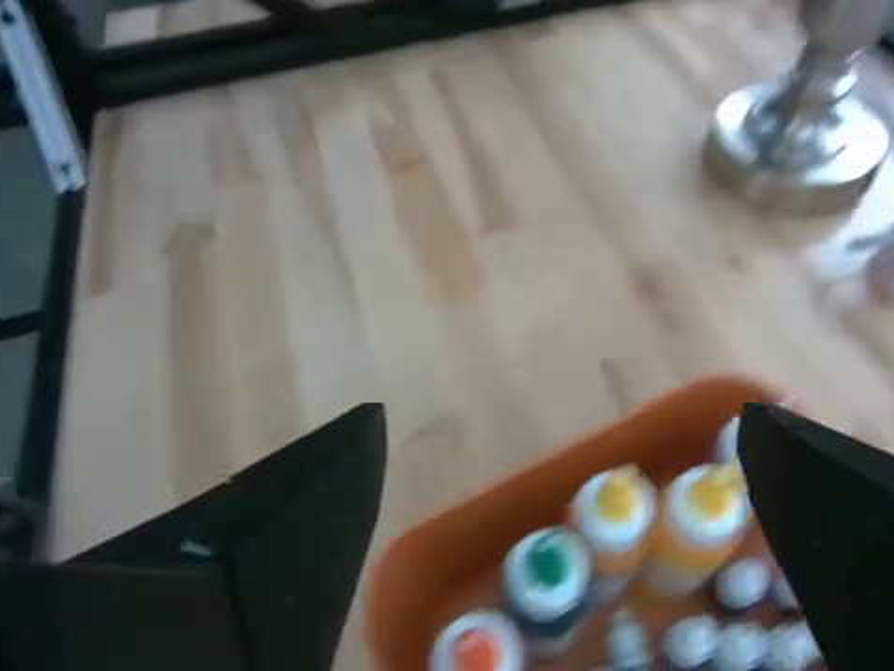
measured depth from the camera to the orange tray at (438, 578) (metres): 0.277
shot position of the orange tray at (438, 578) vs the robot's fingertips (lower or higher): lower
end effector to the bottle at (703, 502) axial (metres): 0.092
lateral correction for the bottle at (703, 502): right
